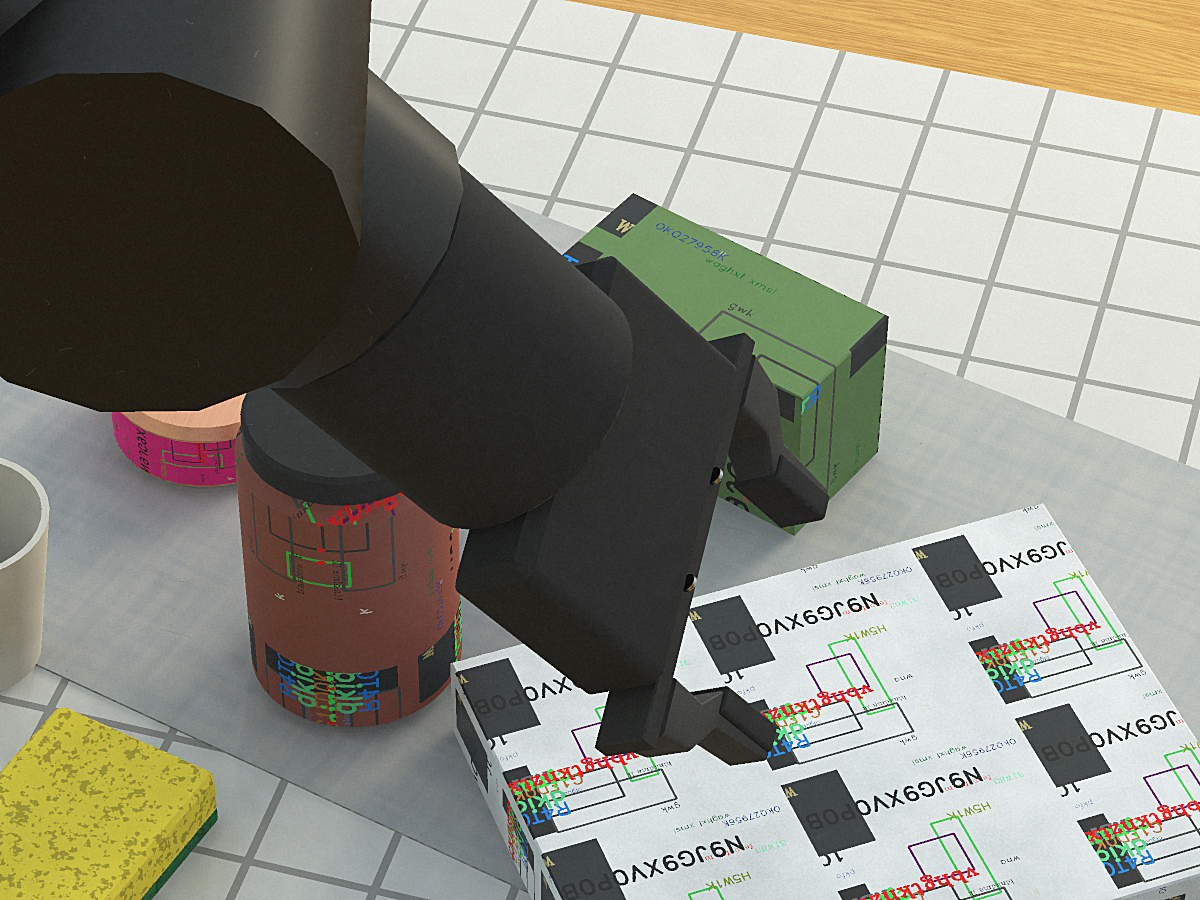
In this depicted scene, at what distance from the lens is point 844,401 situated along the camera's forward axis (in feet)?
5.17

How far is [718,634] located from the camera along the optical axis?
1.50 m

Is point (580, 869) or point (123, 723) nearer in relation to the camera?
point (580, 869)

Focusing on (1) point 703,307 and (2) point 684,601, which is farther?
(1) point 703,307

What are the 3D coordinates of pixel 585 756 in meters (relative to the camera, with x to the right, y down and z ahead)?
(-0.006, 0.118, 1.453)

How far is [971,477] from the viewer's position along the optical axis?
5.322 ft

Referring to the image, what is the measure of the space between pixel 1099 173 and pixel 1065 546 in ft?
0.96

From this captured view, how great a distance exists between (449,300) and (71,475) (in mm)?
723

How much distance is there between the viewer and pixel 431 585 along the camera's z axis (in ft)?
4.84

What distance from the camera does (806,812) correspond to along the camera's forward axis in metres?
1.43

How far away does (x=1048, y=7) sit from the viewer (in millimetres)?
2954

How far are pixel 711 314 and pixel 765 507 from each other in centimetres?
51.0

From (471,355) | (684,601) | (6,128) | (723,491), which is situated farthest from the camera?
(723,491)

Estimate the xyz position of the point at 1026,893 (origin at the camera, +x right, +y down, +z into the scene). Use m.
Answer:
(0.159, 0.165, 1.406)

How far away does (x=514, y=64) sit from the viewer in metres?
1.83

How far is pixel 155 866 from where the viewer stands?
1.45 meters

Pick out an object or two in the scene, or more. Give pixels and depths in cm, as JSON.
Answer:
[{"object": "jar", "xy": [339, 576], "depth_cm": 144.9}]

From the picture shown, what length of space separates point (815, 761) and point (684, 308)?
0.22 metres
